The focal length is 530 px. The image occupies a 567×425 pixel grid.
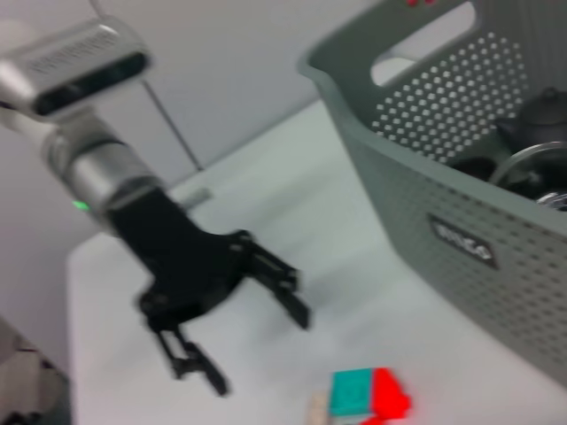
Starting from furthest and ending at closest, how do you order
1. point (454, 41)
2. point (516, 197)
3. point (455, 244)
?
point (454, 41) → point (455, 244) → point (516, 197)

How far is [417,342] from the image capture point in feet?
1.33

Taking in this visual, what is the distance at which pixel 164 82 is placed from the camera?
743 millimetres

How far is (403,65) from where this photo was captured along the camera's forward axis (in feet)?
2.65

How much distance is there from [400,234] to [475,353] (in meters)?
0.11

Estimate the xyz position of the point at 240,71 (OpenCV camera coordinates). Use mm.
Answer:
(-70, -209, 777)

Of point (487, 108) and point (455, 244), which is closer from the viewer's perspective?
point (455, 244)

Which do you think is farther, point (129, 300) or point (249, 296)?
point (129, 300)

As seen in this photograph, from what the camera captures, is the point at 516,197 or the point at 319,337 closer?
the point at 516,197

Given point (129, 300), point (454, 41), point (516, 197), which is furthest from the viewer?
point (129, 300)

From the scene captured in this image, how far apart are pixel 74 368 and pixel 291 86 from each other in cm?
49.1

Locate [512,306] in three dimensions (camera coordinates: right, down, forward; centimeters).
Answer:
(13.2, 5.4, 32.1)

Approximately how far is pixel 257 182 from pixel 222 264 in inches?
13.88

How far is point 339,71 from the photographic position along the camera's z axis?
42.8 cm

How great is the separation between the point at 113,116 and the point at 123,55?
0.40 m

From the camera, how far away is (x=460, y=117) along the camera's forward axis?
50.3 cm

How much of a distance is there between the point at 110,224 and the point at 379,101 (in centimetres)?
24.2

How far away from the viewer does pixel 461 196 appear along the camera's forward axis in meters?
0.29

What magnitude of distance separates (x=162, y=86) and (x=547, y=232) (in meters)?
0.61

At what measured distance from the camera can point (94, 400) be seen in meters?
0.52

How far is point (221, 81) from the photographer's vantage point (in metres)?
0.77

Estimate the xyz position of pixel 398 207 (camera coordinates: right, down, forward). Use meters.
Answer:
(0.081, -0.006, 0.396)

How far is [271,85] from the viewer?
803mm
